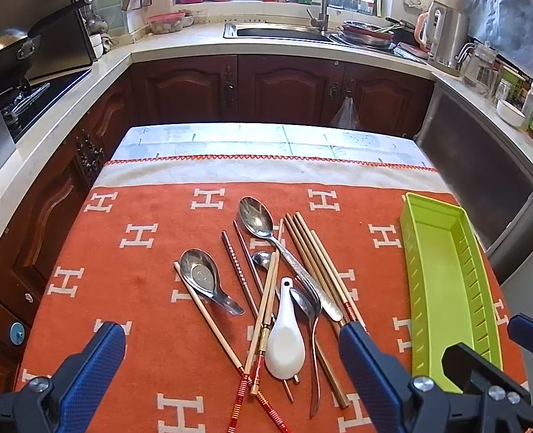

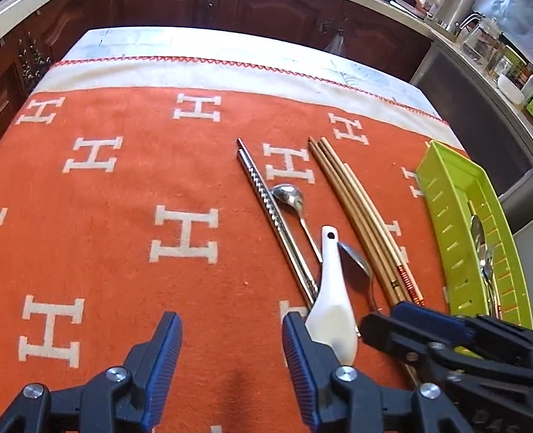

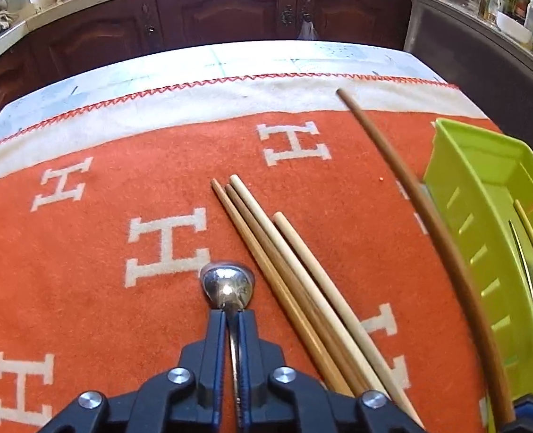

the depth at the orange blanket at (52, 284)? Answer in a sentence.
The camera is 12.8 cm from the orange blanket at (52, 284).
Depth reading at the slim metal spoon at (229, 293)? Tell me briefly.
Approximately 12.6 cm.
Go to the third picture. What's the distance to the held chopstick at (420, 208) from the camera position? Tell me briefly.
About 17.3 cm.
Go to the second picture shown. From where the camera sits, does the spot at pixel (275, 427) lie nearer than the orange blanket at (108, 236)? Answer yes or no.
yes
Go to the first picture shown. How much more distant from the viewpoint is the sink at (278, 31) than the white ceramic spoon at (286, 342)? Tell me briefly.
Around 78.3 cm, I think.
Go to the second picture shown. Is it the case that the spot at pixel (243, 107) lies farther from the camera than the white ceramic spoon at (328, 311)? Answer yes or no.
yes
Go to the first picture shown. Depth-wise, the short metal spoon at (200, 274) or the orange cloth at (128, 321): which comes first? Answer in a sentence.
The orange cloth is closest.
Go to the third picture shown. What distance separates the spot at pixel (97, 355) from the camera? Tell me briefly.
Estimated at 10.8 cm.
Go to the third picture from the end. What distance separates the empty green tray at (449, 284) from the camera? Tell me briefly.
Maybe 34.6 cm.
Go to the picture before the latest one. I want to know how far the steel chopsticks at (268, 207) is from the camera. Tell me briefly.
Estimated at 22.6 cm.
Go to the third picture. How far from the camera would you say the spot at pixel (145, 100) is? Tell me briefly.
24.3 cm, roughly.
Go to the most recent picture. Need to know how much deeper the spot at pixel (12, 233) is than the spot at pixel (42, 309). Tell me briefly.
2.9 cm.
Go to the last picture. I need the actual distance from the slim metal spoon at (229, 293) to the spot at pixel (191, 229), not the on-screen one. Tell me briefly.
About 4.7 cm.
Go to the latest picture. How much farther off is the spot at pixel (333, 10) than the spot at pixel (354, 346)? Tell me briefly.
55.9 cm more distance.
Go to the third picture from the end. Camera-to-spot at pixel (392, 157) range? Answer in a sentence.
It's 56.4 cm away.
